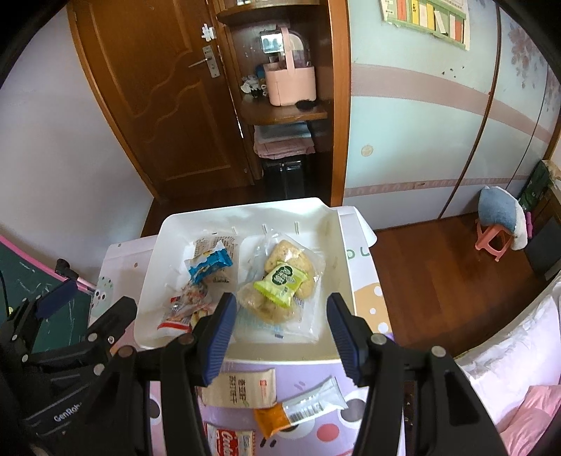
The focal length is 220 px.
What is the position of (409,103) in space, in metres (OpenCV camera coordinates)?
(0.439, -0.475, 0.527)

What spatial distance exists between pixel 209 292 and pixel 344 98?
2.032ft

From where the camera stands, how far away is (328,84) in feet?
1.694

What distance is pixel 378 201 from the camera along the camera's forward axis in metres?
0.952

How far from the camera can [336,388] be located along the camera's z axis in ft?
0.791

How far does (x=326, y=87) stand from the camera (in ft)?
1.771

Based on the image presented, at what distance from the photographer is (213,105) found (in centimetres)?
97.0

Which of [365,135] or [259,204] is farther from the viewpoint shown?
[365,135]

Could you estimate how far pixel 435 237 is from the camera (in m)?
1.085

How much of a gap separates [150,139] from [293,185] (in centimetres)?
98.2

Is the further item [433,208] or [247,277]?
[433,208]

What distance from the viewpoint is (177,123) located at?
1032mm

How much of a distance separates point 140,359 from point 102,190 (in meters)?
1.365

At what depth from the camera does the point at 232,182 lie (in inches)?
57.28

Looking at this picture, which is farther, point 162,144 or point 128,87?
point 162,144

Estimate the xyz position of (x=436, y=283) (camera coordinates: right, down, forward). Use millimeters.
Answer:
(851, 229, 936)

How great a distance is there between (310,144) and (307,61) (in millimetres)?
420

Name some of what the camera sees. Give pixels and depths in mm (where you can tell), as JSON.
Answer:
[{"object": "beige bar packet", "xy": [242, 388], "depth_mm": 256}, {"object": "orange-and-clear packet", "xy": [301, 408]}, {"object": "blue packet", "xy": [209, 263], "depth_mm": 316}, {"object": "pink stool", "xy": [493, 241]}, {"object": "white tray", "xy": [154, 259], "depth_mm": 318}, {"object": "green packet", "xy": [282, 282], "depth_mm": 259}]
